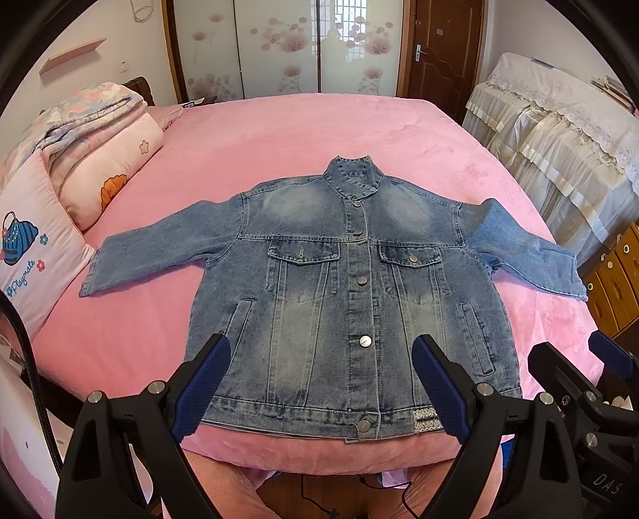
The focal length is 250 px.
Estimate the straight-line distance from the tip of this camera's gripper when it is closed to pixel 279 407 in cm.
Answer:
21.9

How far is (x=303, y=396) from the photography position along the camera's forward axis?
0.299 m

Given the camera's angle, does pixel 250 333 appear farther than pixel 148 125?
No

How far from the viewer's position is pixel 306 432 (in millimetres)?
268

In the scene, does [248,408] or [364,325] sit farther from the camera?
[364,325]

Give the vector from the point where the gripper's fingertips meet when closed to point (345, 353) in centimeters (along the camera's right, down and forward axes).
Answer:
(3.9, 8.3, 20.8)

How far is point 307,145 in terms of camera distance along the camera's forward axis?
0.757 m

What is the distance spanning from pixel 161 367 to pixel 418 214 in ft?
1.966

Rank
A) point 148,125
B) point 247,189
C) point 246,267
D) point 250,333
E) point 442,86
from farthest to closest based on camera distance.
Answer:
1. point 442,86
2. point 148,125
3. point 247,189
4. point 246,267
5. point 250,333

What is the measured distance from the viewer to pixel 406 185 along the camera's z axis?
1.901ft

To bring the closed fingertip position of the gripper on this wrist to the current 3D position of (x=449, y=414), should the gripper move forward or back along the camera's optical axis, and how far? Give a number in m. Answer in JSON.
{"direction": "back", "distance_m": 0.062}

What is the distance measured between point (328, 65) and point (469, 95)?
6.147 ft

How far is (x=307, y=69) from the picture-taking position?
162.7cm

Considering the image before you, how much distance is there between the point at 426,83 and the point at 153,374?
3.306 metres

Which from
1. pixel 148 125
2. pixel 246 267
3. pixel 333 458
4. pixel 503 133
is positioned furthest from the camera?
pixel 503 133

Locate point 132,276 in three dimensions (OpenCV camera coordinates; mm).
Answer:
(-395, 12, 416)

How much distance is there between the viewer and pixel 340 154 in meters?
0.703

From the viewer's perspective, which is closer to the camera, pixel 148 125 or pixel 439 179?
pixel 439 179

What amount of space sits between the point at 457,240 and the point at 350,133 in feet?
1.979

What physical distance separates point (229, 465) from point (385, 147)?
0.938 m

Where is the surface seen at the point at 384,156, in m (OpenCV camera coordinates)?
(0.211, -0.364, 0.700)

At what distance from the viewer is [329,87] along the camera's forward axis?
176.9 cm

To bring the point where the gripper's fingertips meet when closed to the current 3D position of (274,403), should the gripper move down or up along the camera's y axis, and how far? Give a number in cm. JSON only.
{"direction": "down", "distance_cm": 14.3}

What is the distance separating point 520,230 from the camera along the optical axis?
47.7 centimetres

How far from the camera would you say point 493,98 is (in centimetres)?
110.4

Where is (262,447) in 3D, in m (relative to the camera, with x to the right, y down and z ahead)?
(-0.076, 0.240, 0.266)

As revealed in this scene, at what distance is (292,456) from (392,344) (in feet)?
0.714
